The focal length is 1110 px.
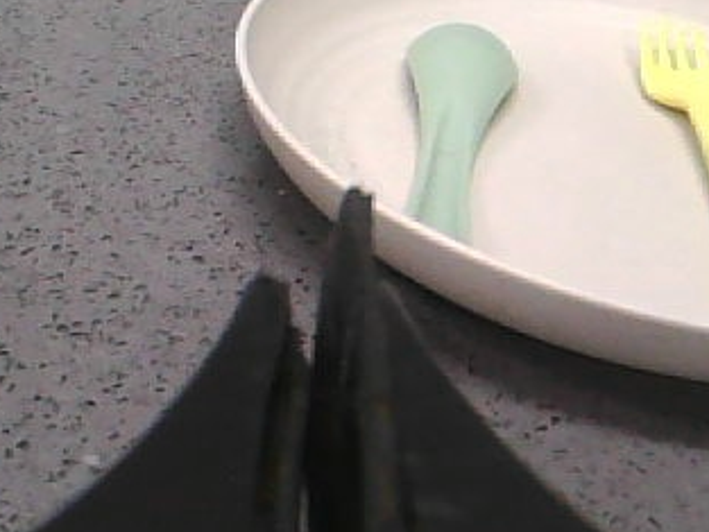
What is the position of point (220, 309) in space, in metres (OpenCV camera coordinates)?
(-0.029, 0.009, 0.245)

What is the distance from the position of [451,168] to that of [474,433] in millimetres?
205

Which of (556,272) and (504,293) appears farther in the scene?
(556,272)

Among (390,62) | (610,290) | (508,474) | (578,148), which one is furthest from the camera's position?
(390,62)

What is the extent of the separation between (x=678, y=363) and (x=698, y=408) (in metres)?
0.019

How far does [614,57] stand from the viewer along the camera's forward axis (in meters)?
0.379

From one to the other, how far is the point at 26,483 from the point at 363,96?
0.170m

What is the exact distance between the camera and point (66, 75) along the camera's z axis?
1.077 feet

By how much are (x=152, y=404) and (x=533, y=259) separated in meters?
0.102

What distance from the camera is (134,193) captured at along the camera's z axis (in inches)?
10.97

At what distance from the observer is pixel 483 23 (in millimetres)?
379

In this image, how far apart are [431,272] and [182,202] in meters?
0.074

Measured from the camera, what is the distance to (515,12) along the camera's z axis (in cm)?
38.8

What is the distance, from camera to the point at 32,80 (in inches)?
12.70

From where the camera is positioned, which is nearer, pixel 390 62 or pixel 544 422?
pixel 544 422

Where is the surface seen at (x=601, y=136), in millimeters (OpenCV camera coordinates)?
(74, -38, 332)

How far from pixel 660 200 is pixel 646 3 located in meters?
0.118

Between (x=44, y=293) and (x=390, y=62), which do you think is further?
(x=390, y=62)

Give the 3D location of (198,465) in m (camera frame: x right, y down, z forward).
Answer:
(-0.011, 0.014, 0.083)

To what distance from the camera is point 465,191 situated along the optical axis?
287 mm

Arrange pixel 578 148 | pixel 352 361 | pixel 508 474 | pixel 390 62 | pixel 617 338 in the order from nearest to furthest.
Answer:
pixel 508 474, pixel 352 361, pixel 617 338, pixel 578 148, pixel 390 62

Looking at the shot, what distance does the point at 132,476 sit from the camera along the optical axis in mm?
81

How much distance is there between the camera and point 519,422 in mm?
228
